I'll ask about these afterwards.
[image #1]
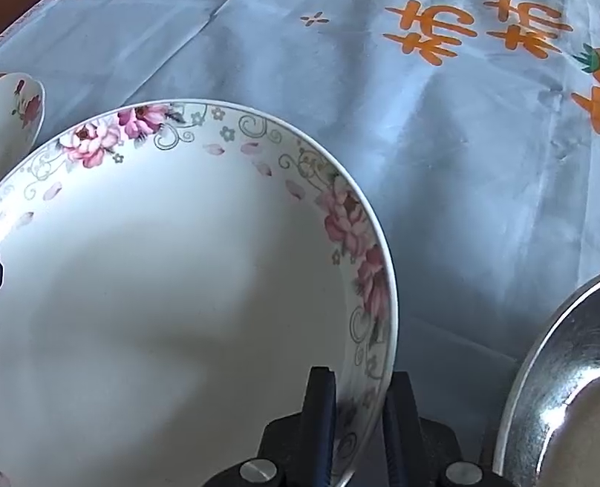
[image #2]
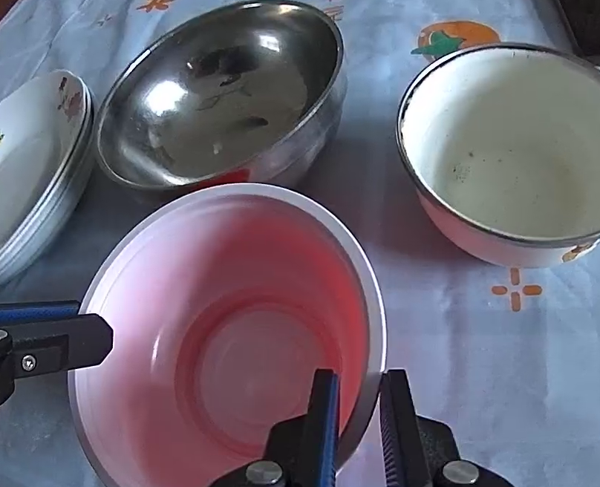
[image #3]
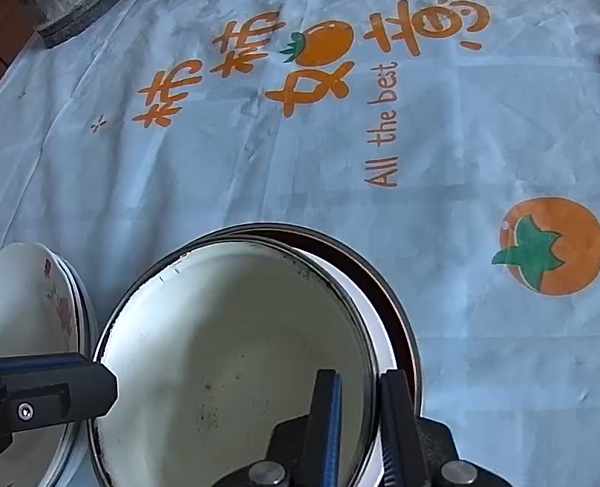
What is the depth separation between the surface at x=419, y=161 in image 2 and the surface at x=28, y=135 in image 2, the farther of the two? ~0.122m
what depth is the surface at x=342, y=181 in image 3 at ~0.251m
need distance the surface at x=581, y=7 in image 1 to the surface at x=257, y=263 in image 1 ~0.338m
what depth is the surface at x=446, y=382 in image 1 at ~0.153m
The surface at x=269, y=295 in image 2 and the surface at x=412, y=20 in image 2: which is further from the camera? the surface at x=412, y=20 in image 2
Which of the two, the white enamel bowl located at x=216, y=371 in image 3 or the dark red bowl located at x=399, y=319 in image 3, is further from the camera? the white enamel bowl
